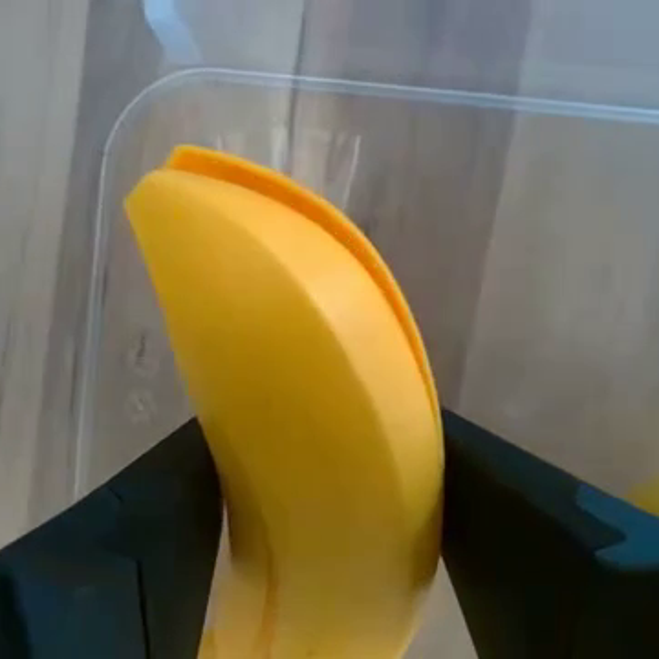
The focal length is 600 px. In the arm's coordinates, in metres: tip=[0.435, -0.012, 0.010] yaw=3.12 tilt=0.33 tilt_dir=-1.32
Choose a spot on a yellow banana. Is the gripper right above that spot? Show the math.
Yellow banana: at (299, 313)
Where the gripper would land: (324, 433)
Error right in the image ≈ -0.003 m
Error up in the image ≈ 0.022 m
Image right, in the arm's axes = (cos(yaw), sin(yaw)) = (cos(3.12), sin(3.12)) = (-1.000, 0.022)
Image up, in the arm's axes = (-sin(yaw), cos(yaw)) = (-0.022, -1.000)
Move = error right × image right + error up × image up = -0.003 × (-1.000, 0.022) + 0.022 × (-0.022, -1.000) = (0.003, -0.022) m
Goal = tip + move = (0.435, -0.012) + (0.003, -0.022) = (0.438, -0.034) m
Distance to move = √(0.003² + (-0.022)²) = 0.022 m
Lined up (within 0.02 m)? 0.022 ≥ 0.02, so no
